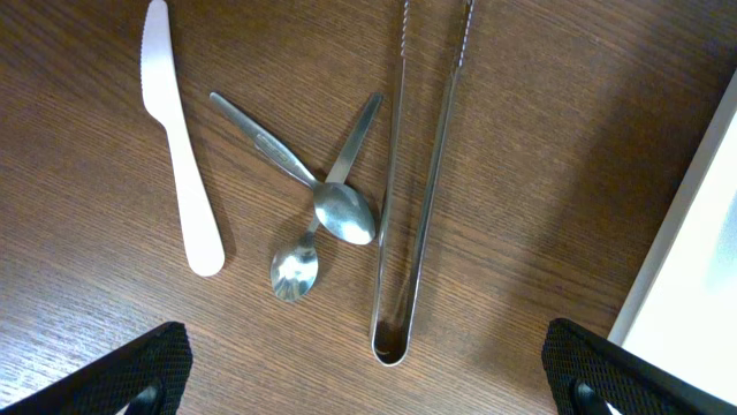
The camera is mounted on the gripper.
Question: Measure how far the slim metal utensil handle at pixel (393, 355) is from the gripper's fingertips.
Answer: 14.8 centimetres

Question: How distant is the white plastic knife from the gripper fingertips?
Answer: 20.6 centimetres

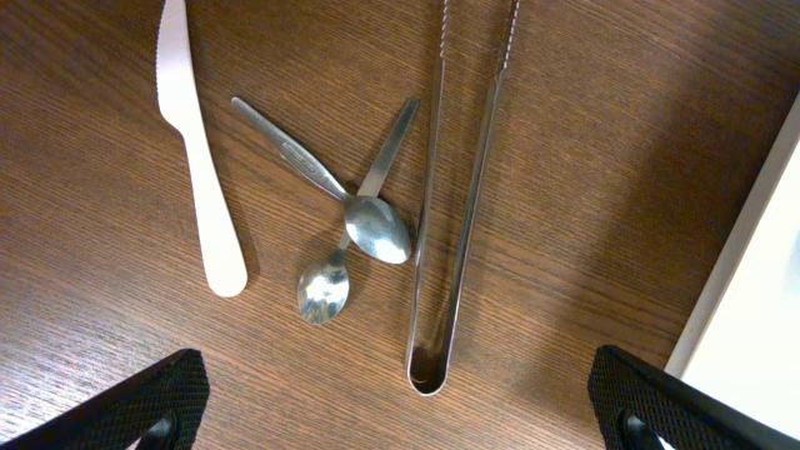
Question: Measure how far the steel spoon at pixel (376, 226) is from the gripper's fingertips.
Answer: 13.0 centimetres

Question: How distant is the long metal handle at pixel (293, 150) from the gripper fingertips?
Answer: 16.5 centimetres

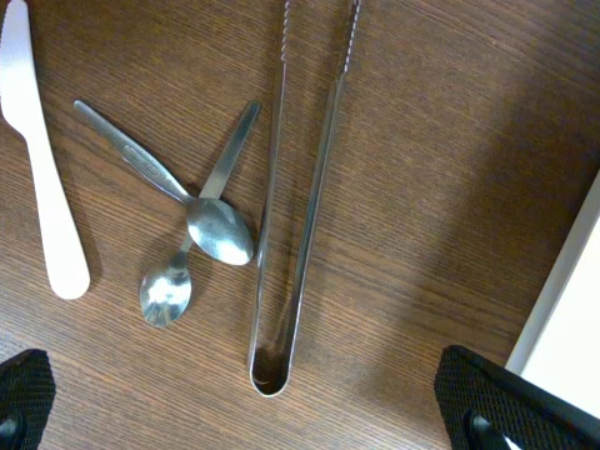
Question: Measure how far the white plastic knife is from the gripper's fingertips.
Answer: 16.5 centimetres

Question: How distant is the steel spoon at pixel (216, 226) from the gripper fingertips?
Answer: 13.1 centimetres

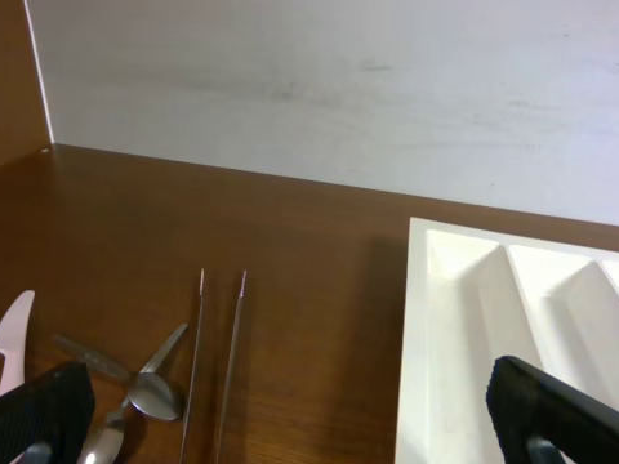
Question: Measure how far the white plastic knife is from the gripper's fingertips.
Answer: 31.9 centimetres

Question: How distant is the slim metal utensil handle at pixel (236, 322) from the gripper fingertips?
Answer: 26.8 centimetres

